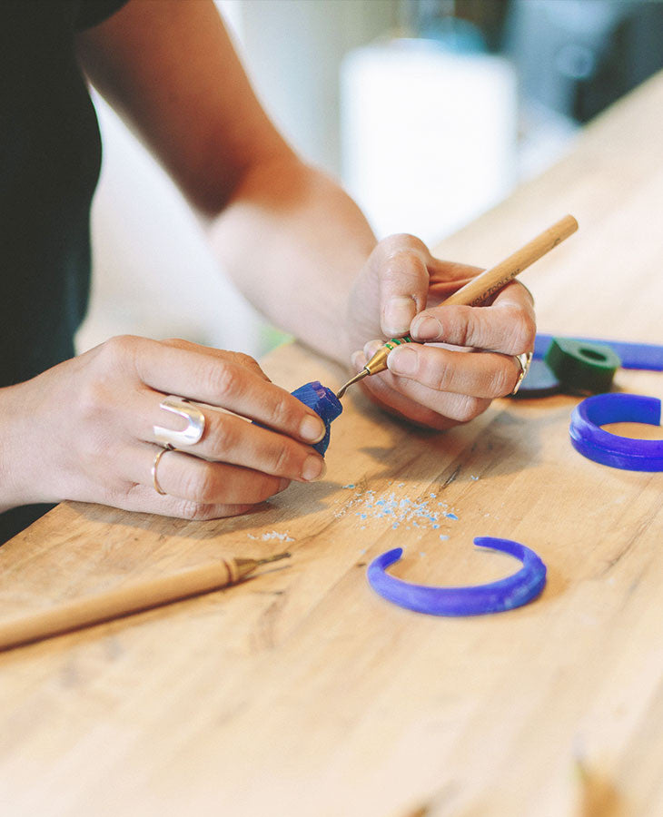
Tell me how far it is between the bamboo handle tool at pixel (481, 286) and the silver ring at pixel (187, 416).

0.149 m

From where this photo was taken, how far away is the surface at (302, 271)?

0.686 m

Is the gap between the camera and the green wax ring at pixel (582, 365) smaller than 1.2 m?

Yes

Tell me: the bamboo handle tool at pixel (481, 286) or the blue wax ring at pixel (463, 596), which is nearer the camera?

The blue wax ring

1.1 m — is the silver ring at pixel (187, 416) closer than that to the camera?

Yes

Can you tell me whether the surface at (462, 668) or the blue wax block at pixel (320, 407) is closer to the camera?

The surface at (462, 668)

